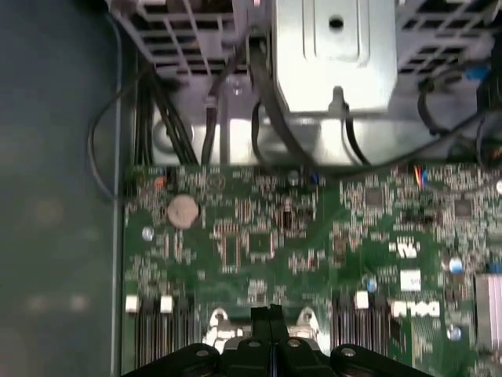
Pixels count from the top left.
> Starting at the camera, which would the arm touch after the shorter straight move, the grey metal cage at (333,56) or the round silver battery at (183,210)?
the grey metal cage
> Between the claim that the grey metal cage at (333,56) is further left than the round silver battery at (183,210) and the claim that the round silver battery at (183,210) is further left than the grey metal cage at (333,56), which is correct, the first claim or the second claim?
the second claim
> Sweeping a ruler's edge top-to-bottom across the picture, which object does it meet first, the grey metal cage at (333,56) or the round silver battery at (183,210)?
the grey metal cage
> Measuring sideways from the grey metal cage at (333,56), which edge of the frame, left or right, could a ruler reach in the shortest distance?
right
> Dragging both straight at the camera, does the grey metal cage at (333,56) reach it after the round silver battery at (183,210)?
no
